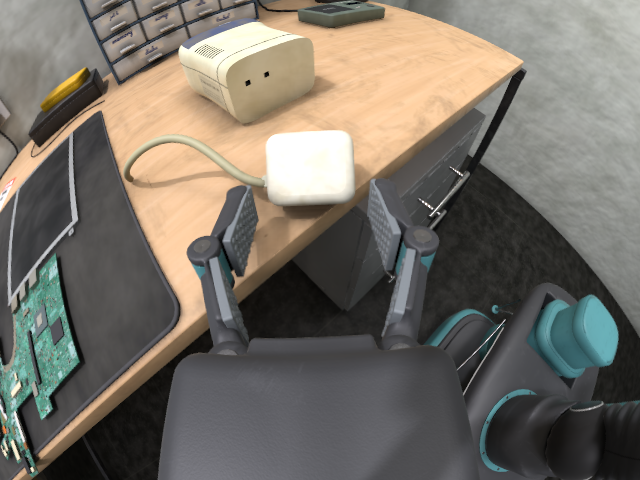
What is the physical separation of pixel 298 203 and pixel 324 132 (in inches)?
1.73

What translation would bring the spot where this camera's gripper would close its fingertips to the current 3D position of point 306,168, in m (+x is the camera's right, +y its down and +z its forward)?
(-0.003, -0.025, 0.008)

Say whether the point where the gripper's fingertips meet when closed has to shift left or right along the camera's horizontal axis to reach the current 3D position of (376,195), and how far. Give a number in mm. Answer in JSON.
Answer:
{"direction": "right", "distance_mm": 32}

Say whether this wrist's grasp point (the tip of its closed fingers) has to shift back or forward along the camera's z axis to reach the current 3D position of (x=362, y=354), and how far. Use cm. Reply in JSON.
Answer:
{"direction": "back", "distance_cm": 7.9}

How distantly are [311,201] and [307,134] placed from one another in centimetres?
3.9

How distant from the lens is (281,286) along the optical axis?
3.032ft

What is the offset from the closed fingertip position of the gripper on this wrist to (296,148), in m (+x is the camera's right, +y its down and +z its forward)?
(-0.009, -0.037, 0.006)

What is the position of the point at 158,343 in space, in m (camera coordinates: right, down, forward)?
(-0.098, 0.062, 0.129)

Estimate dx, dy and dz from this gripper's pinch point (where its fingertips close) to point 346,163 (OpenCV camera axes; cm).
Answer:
(1.9, -2.8, 0.8)

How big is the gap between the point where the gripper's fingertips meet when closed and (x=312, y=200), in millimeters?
14

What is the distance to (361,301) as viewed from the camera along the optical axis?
35.02 inches

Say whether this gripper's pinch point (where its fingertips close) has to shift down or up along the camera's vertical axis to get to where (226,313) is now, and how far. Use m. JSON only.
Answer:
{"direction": "down", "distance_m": 0.039}

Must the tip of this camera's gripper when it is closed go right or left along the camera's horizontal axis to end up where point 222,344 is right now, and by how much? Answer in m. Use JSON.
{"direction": "left", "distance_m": 0.024}

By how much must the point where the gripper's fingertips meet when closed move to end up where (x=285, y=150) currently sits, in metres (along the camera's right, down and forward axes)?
(-0.015, -0.036, 0.007)

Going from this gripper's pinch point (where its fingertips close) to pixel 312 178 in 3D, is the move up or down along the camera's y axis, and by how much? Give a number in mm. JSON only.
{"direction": "up", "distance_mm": 20}

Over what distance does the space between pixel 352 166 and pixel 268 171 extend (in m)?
0.048

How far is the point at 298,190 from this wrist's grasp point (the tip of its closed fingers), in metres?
0.018

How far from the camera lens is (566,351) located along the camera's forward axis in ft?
1.059

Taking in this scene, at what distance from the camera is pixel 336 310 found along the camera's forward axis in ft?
2.880

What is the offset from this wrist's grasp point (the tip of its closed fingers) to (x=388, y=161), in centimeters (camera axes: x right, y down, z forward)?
(5.6, -4.5, 5.3)
